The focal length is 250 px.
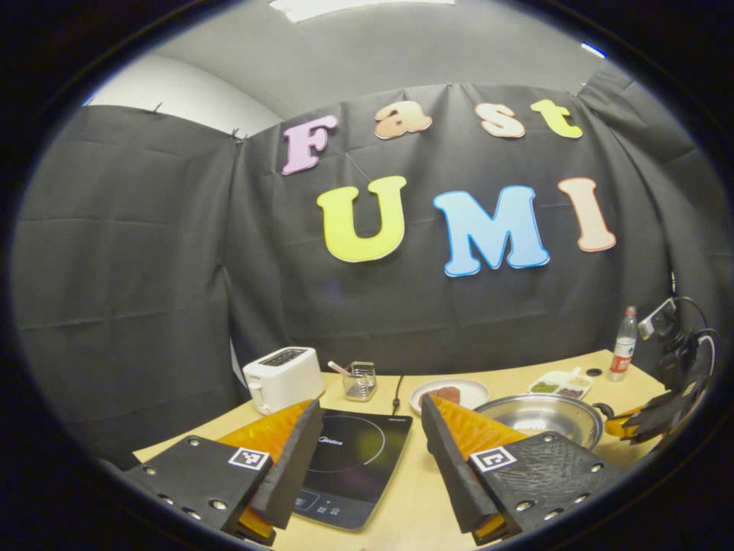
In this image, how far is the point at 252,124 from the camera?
167.7 cm

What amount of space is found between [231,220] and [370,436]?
114.5 cm

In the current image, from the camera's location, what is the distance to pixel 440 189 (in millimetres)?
783

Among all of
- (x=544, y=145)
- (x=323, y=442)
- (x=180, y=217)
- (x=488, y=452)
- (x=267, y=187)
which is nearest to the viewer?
(x=488, y=452)

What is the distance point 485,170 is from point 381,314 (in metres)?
0.70

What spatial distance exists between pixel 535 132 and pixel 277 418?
1187 mm

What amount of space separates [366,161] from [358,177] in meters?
0.09

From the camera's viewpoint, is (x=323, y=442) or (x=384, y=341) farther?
(x=384, y=341)

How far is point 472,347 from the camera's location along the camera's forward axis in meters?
0.74

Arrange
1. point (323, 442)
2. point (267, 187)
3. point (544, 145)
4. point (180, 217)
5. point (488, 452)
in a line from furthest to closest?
point (267, 187), point (180, 217), point (544, 145), point (323, 442), point (488, 452)

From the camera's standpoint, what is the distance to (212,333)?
0.86 m

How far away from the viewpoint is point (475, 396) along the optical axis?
0.53 metres

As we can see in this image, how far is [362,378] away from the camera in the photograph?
2.114 feet

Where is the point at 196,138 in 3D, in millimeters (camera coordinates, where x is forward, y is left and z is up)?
(902, 959, 870)

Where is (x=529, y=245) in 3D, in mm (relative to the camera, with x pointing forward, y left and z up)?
(690, -547, 120)

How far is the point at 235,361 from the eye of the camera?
975 millimetres

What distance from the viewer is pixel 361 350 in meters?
0.86

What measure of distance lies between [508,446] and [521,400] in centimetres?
44.5

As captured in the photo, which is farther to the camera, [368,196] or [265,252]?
[265,252]

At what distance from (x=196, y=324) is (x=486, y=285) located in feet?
3.65

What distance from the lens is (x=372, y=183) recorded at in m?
0.86

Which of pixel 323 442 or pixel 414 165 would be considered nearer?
pixel 323 442

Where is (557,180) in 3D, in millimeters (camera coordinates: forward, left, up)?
(641, -710, 413)
